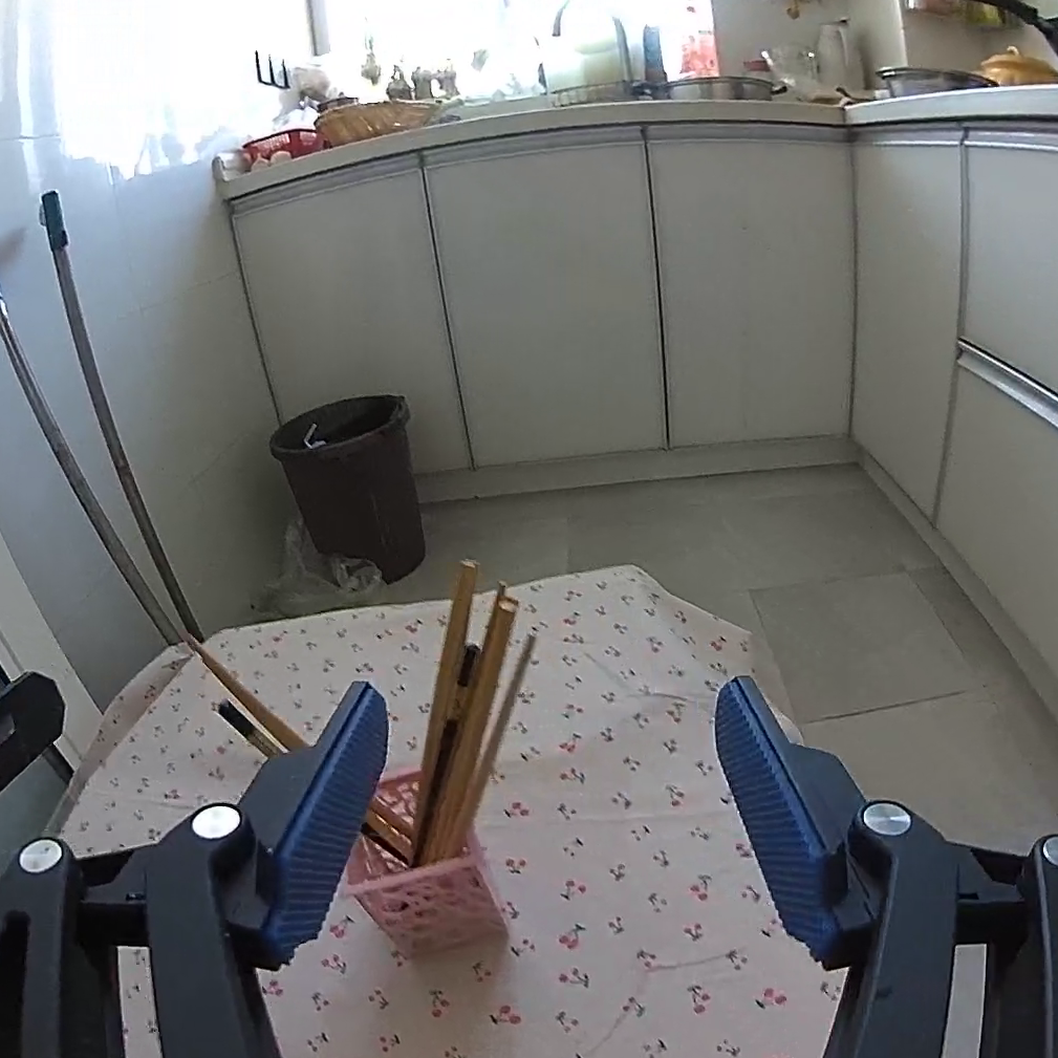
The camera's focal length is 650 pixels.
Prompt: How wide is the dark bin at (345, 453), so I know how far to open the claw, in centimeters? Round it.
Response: 21

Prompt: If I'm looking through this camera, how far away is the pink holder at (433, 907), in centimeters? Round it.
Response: 31

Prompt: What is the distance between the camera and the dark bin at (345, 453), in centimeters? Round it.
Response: 99

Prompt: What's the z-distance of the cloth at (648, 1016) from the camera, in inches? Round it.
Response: 11

